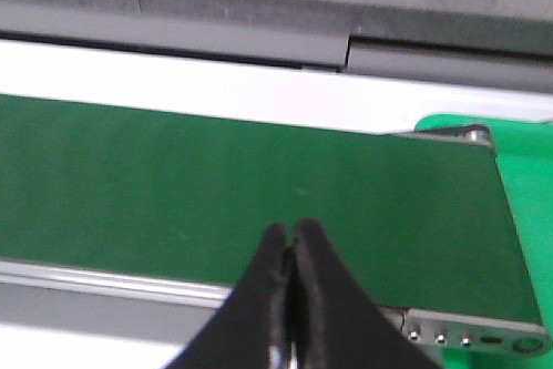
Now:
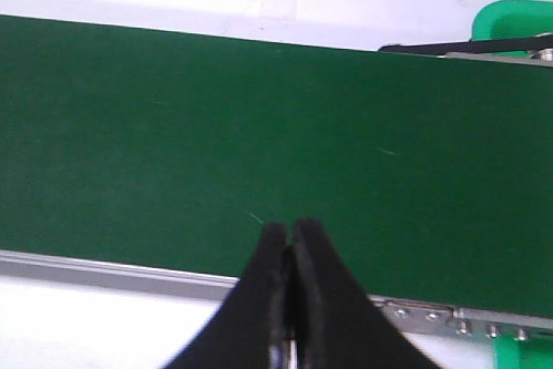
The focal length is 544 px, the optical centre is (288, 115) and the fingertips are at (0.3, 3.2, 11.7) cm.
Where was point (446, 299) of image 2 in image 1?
[399, 302]
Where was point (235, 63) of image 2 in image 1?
[213, 133]
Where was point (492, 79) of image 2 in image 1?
[430, 150]
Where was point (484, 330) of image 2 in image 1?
[432, 334]
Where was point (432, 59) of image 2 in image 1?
[381, 135]
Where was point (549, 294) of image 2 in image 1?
[486, 299]
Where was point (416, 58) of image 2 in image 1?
[368, 135]
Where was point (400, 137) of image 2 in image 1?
[356, 187]
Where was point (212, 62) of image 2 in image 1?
[193, 131]
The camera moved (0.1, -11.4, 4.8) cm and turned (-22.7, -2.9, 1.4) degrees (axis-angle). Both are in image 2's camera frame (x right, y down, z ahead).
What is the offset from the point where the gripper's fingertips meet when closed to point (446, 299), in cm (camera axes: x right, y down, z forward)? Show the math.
Same point in image 1: (399, 302)
Lens distortion: small
With the camera's turn undone = (399, 302) rotated by (22.7, 2.9, -1.4) degrees = (424, 77)
Shift in y = 77 − 299 = -222 px
Pixels from centre = 77 − 115 = -38 px
Depth = (focal length × move down − pixels from centre × move ahead) ÷ shift = (544 × (-11.4) − (-38) × 4.8) ÷ (-222) = (-6201.6 − (-182.4)) ÷ (-222) = -6019.2 ÷ (-222) = 27.1 cm
Right of the camera = (x − centre x) × depth ÷ focal length = (446 − 288) × 27.1 ÷ 544 = 7.9 cm
Down from the camera = (y − centre y) × depth ÷ focal length = (299 − 115) × 27.1 ÷ 544 = 9.2 cm
Offset = (right, down, depth) − fingertips = (7.9, 9.2, 27.1) − (0.3, 3.2, 11.7) = (7.6, 6.0, 15.4) cm
Between the fingers? no
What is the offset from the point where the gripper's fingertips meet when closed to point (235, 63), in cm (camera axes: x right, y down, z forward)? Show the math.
Same point in image 1: (213, 133)
Lens distortion: small
With the camera's turn undone = (213, 133) rotated by (22.7, 2.9, -1.4) degrees = (235, -89)
Shift in y = -89 − 63 = -152 px
Pixels from centre = -89 − 115 = -204 px
Depth = (focal length × move down − pixels from centre × move ahead) ÷ shift = (544 × (-11.4) − (-204) × 4.8) ÷ (-152) = (-6201.6 − (-979.2)) ÷ (-152) = -5222.4 ÷ (-152) = 34.4 cm
Right of the camera = (x − centre x) × depth ÷ focal length = (235 − 288) × 34.4 ÷ 544 = -3.4 cm
Down from the camera = (y − centre y) × depth ÷ focal length = (63 − 115) × 34.4 ÷ 544 = -3.3 cm
Offset = (right, down, depth) − fingertips = (-3.4, -3.3, 34.4) − (0.3, 3.2, 11.7) = (-3.7, -6.5, 22.7) cm
Between the fingers? no
